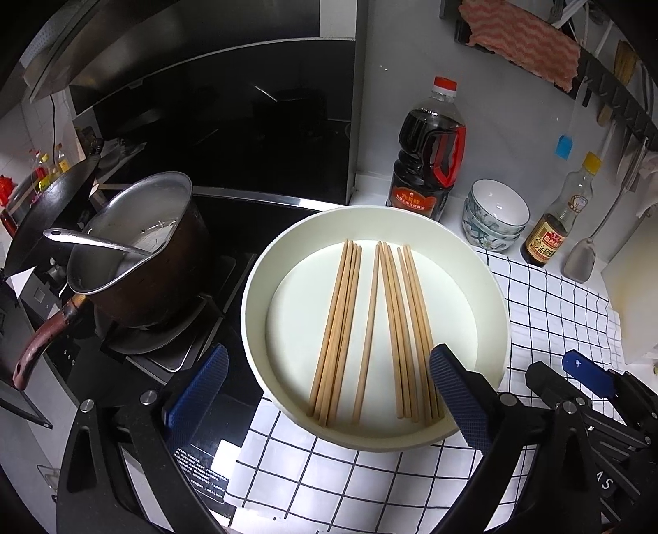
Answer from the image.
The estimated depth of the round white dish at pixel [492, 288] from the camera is 0.26 m.
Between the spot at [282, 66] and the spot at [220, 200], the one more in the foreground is the spot at [282, 66].
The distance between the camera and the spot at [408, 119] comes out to 0.29 m.
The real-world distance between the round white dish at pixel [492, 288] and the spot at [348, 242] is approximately 0.21 m.
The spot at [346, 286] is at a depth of 0.31 m.
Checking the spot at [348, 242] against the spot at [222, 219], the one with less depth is the spot at [348, 242].
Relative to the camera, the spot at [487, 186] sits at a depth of 0.36 m.
